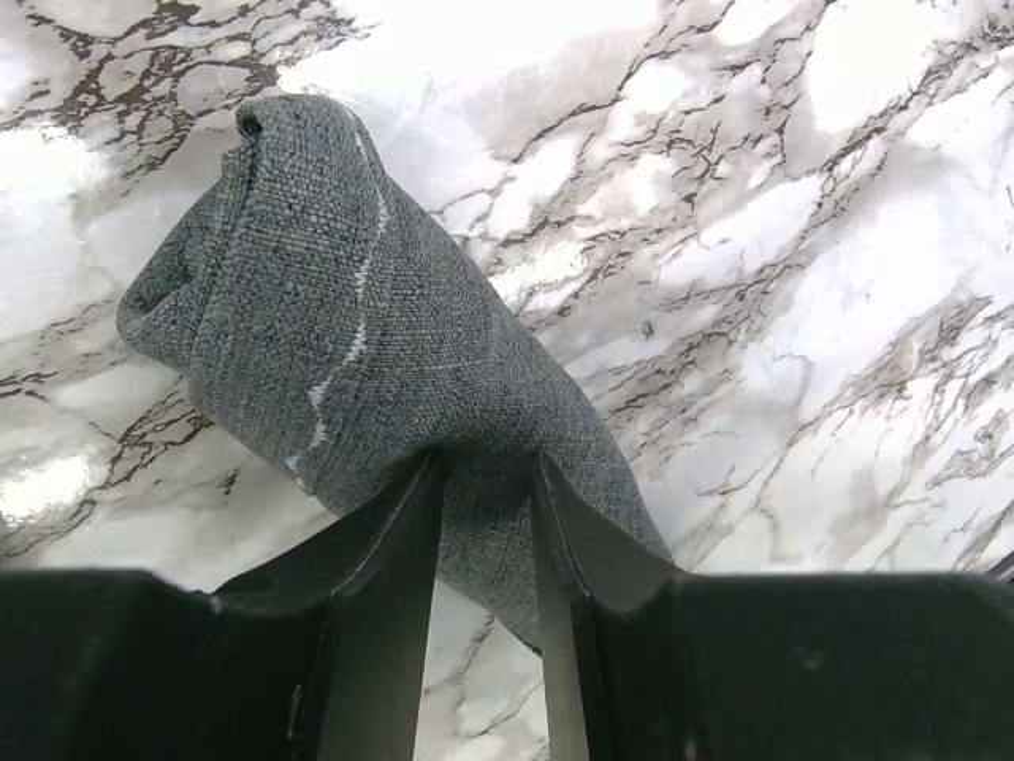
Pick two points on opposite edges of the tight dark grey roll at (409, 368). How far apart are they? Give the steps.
True size ~ 6.2 cm
Edge pixels: (283, 472), (498, 296)
Size in pixels = sqrt((498 - 283)**2 + (472 - 296)**2) = 278 px
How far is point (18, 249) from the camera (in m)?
0.12
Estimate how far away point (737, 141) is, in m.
0.20
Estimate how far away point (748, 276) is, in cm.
21.7
